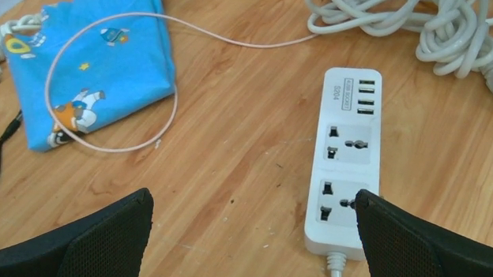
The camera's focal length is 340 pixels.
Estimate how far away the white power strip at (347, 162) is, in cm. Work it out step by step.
Real size ≈ 4.8 cm
Edge pixels: (314, 158), (379, 166)
Size in pixels = √((379 - 314)² + (166 - 158)²) = 65 px
Depth = focal length · real size / size in pixels = 340 · 4.8 / 65 = 25.1 cm
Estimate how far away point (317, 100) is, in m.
0.325
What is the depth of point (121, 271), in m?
0.115
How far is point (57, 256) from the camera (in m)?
0.079
